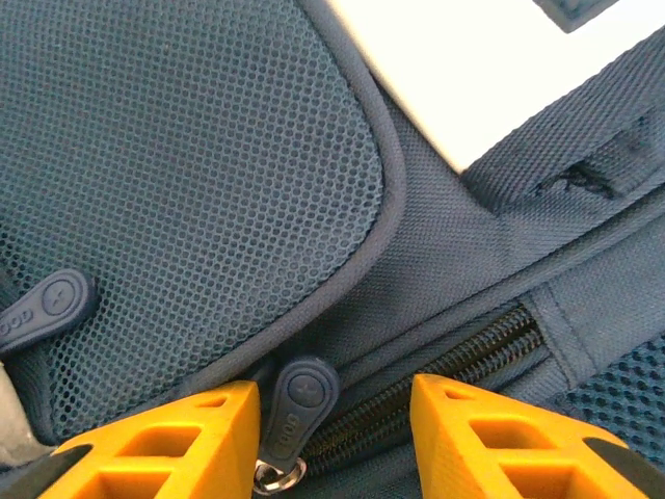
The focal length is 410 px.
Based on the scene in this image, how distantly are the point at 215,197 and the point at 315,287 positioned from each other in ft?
0.094

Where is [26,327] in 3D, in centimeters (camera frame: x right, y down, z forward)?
(-6.3, 1.7, 8.4)

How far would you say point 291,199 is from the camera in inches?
3.22

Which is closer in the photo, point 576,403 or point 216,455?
point 216,455

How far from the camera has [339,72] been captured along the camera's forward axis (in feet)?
0.273

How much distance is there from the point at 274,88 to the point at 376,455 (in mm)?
93

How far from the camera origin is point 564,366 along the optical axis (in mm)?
92

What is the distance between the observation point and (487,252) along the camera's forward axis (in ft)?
0.303

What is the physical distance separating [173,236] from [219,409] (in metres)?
0.036

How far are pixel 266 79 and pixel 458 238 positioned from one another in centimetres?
5.5

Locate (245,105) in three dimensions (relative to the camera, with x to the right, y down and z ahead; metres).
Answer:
(-0.017, -0.030, 0.085)

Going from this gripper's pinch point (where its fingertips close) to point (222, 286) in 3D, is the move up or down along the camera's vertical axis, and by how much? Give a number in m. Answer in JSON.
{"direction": "up", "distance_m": 0.026}

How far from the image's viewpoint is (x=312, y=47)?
84mm

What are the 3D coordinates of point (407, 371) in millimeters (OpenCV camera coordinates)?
(20, 31, 100)

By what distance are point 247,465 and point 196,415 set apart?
2.0 centimetres

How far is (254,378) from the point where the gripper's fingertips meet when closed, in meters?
0.018

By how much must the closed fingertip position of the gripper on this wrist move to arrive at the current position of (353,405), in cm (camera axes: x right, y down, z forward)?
(0.6, 0.7, 1.0)

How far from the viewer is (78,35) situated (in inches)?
3.58

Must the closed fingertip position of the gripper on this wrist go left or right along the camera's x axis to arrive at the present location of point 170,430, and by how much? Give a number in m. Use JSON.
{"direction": "left", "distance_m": 0.029}

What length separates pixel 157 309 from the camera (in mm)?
84

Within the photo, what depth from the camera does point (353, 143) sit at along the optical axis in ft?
0.267

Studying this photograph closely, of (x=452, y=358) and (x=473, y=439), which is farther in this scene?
(x=452, y=358)

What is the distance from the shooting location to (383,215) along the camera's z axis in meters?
0.080

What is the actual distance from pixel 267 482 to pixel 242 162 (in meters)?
0.079

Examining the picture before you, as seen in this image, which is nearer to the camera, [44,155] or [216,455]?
[216,455]
